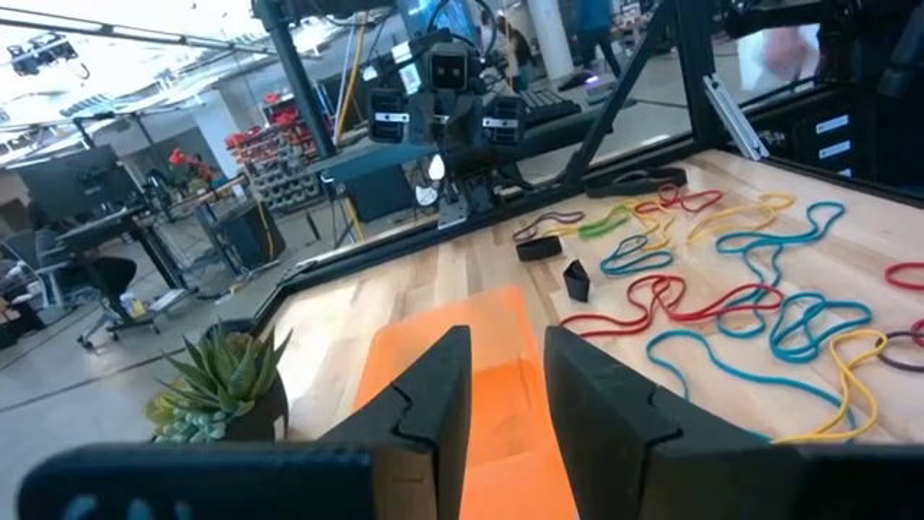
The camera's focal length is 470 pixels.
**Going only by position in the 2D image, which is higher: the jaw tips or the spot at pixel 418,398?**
the jaw tips

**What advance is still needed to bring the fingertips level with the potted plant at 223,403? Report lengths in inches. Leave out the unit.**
8

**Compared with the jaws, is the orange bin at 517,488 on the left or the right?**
right

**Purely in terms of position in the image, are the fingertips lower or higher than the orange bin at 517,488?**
higher

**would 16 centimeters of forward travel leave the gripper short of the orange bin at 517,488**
nope

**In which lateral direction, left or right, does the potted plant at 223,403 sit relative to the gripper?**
left

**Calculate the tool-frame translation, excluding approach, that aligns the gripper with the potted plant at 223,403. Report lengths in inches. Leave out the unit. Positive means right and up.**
[-8, -6]

